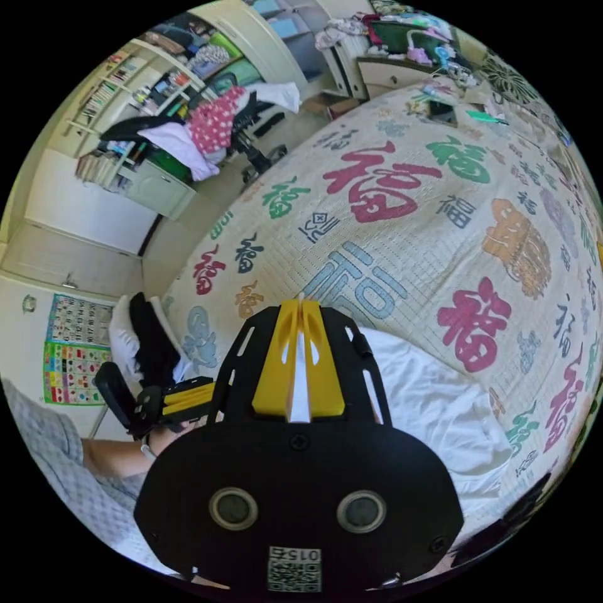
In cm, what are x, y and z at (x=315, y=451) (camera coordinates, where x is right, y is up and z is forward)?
(0.4, -4.3, 4.2)

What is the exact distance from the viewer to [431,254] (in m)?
0.211

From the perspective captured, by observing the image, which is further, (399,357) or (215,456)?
(399,357)

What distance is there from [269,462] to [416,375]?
23.4 cm

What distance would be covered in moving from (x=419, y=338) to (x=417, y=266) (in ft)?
0.337

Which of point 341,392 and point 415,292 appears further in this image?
point 415,292

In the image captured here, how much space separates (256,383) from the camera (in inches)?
2.61

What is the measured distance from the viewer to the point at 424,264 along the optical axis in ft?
0.704

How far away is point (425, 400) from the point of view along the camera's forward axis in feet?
0.602

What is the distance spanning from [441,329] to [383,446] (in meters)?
0.228

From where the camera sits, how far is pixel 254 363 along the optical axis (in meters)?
0.074

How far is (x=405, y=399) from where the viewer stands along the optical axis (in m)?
0.195

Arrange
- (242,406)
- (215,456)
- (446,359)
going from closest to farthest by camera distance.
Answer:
(215,456), (242,406), (446,359)

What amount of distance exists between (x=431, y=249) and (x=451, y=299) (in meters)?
0.079

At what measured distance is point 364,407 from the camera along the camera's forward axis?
0.057 metres

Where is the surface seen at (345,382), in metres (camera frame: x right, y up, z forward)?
(0.018, -0.031, 0.066)

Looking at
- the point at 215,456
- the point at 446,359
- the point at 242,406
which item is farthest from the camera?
the point at 446,359

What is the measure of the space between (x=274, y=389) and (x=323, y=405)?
20 millimetres

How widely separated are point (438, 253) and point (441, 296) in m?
0.064

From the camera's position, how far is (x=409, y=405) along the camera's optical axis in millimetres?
190

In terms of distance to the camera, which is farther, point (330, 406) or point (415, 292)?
point (415, 292)

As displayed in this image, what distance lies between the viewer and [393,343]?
216 mm

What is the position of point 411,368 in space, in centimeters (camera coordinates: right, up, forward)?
(15.0, -8.4, 20.1)
